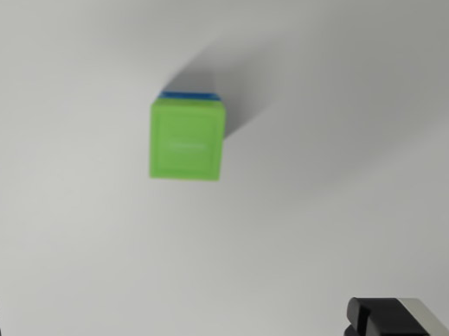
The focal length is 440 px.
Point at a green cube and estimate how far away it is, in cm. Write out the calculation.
Pixel: (187, 120)
Opposite edges: (151, 134), (223, 137)
Size in the image = √((223 − 151)² + (137 − 134)²) = 72 px
Physical size ≈ 5.3 cm
Depth = focal length × physical size ÷ size in the image = 440 × 5.3 ÷ 72 = 32.4 cm
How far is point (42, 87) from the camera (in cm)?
41.6
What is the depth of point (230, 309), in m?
0.49
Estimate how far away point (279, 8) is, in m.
0.39
